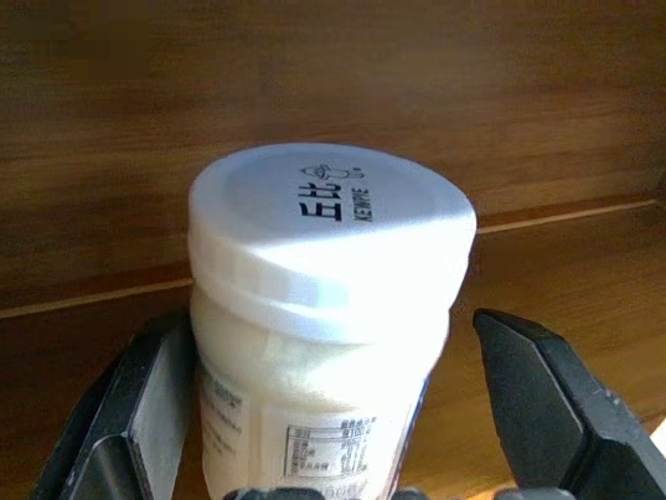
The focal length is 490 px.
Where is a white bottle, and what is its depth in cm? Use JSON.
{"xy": [328, 248], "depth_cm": 7.7}
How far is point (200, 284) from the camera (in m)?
0.086
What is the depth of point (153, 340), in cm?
8.7
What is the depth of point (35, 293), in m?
0.207
